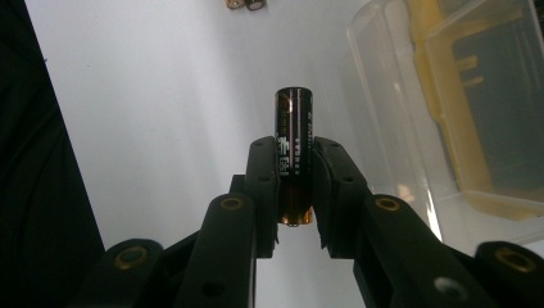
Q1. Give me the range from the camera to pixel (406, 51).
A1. 0.223 metres.

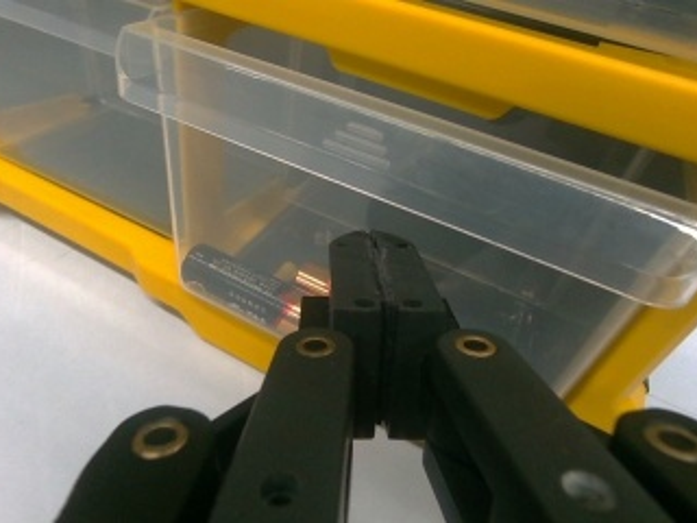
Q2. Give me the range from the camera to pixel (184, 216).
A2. 0.135 metres.

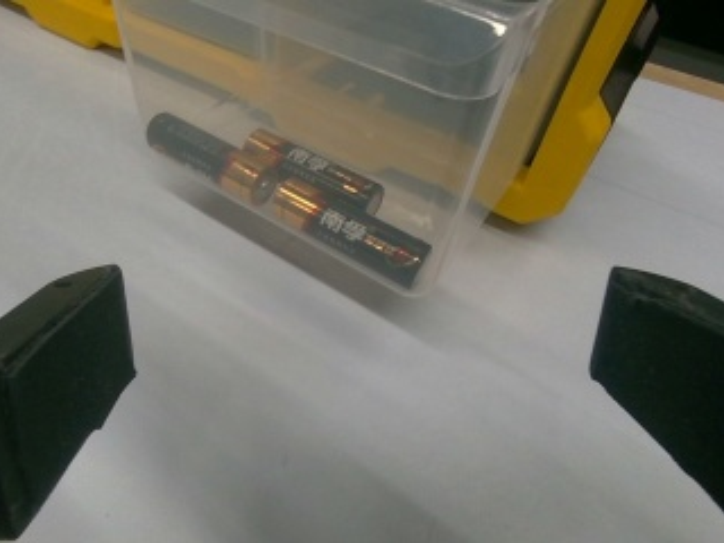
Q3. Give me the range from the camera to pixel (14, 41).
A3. 0.268 metres.

